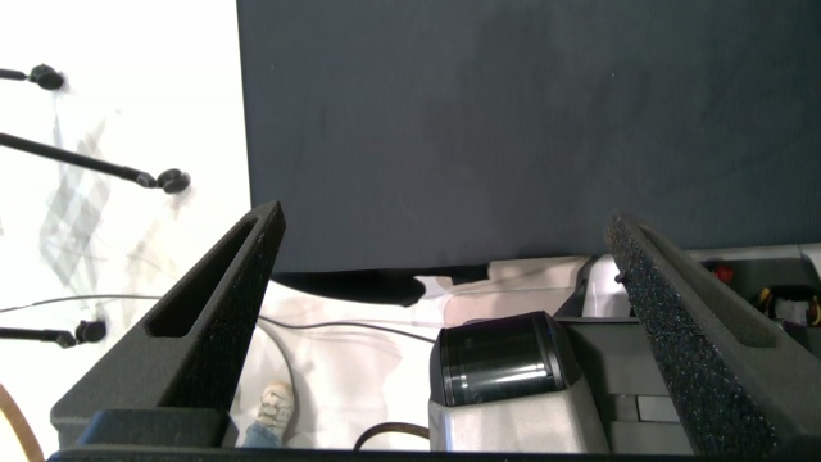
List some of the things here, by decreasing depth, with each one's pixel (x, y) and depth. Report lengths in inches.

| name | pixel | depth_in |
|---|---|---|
| beige sneaker | [277, 399] | 48.8 |
| silver and black device | [512, 384] | 9.0 |

